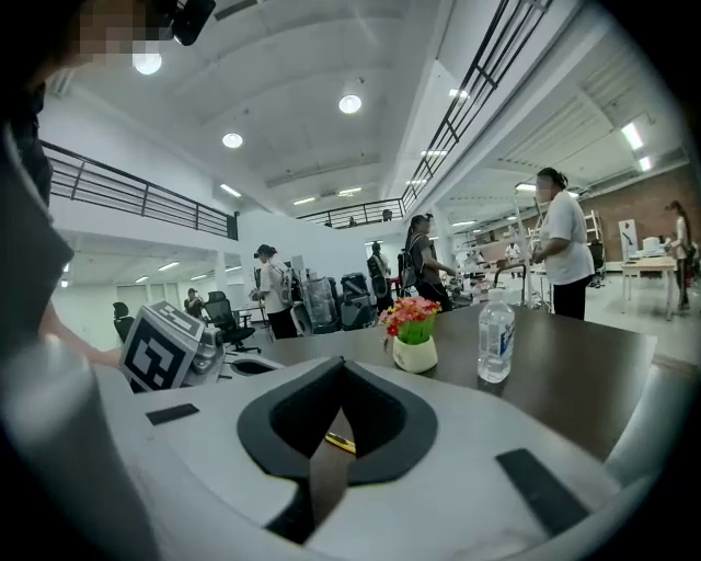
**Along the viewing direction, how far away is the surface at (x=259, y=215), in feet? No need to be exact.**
14

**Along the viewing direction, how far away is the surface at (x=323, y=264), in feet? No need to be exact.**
13

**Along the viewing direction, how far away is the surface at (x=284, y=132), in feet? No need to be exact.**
11

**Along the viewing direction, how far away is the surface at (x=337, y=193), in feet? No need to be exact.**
19

